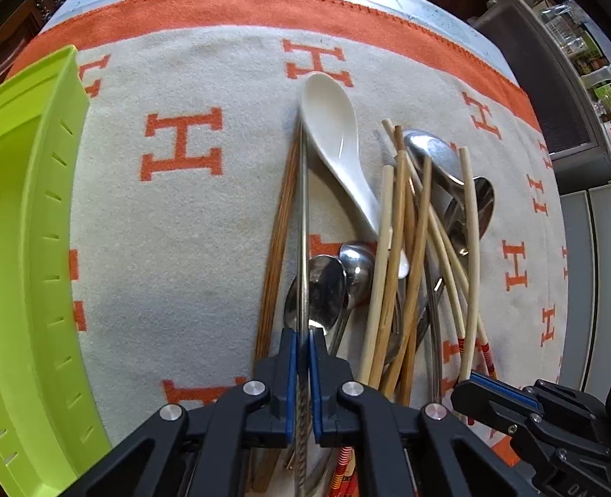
what is distance of the white ceramic spoon at (333, 140) to the camera
About 14.3 cm.

Between the spot at (457, 67) and the metal chopstick at (304, 218), what's closest to the camera?
The metal chopstick at (304, 218).

Is the spot at (271, 90) located more distant from the camera compared to the spot at (80, 191)? Yes or no?
Yes.

Can you measure the metal chopstick at (304, 218) to the white ceramic spoon at (333, 140)?
About 4.9 cm.

What distance separates the spot at (207, 62) from the camera?
About 13.6 cm.

does the spot at (321, 89) sit closer to the lens than the spot at (379, 125) does
Yes or no?
Yes.

how far the spot at (321, 89) from the spot at (459, 85)
About 17.1 cm.

From where this photo was taken, how far away is the spot at (459, 85)?
About 19.9 cm.

